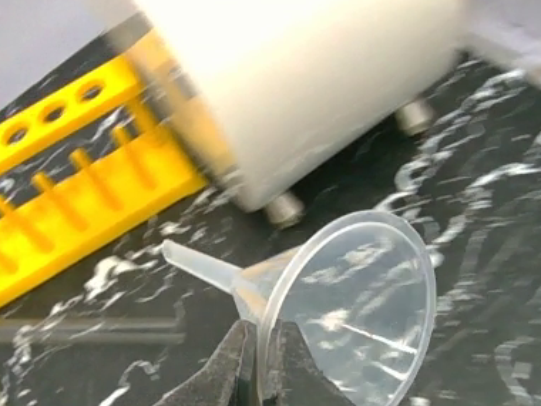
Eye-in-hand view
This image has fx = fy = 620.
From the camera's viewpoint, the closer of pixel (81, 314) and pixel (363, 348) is pixel (363, 348).
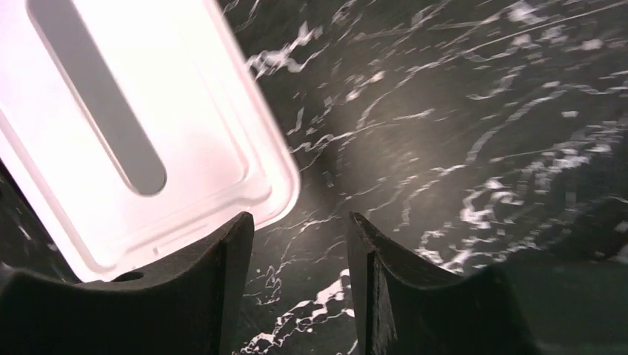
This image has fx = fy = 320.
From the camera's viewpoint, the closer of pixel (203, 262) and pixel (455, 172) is pixel (203, 262).
